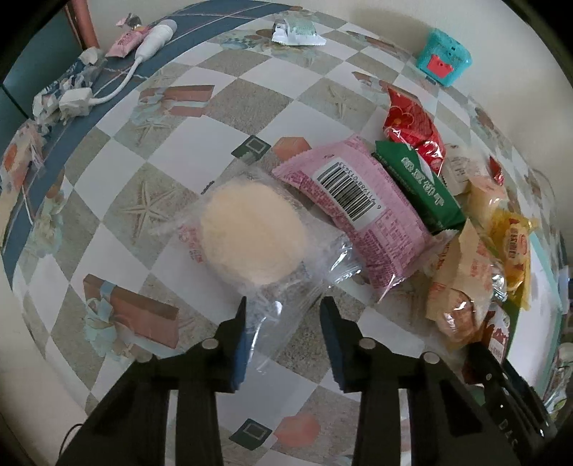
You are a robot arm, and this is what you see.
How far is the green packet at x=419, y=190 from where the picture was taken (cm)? roughly 11.5 centimetres
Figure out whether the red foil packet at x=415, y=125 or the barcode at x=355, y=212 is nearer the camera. the barcode
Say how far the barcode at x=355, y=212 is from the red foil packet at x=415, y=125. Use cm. roughly 10.4 centimetres
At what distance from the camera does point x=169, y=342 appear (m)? roughly 0.117 metres
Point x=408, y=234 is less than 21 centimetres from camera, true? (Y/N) Y
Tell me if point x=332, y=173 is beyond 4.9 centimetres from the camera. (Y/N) Y
